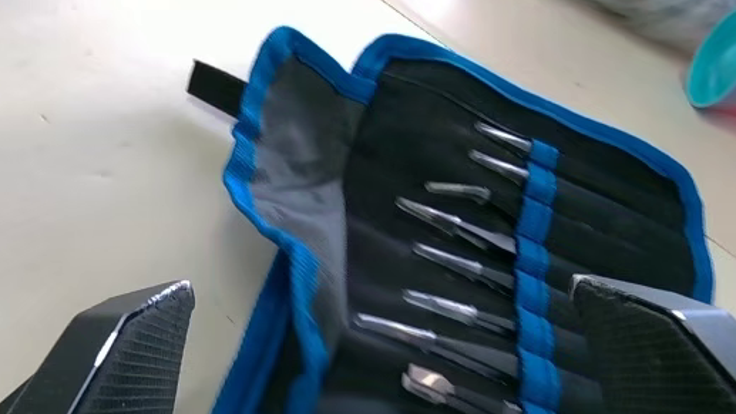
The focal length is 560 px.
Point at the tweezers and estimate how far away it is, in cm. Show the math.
Location: (450, 224)
Endpoints: (397, 205), (514, 249)
Size in pixels = sqrt((514 - 397)**2 + (249 - 205)**2) = 125 px
True size ~ 4.6 cm
Distance = focal length * true size / size in pixels = 560 * 4.6 / 125 = 20.6 cm
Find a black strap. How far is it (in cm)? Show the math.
Location: (212, 86)
Endpoints: (208, 103), (224, 71)
Size in pixels = sqrt((224 - 208)**2 + (103 - 71)**2) = 36 px
True size ~ 1.4 cm
Distance = focal length * true size / size in pixels = 560 * 1.4 / 36 = 21.8 cm
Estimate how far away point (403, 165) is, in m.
0.216
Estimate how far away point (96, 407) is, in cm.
6.4
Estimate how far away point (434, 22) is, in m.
0.360
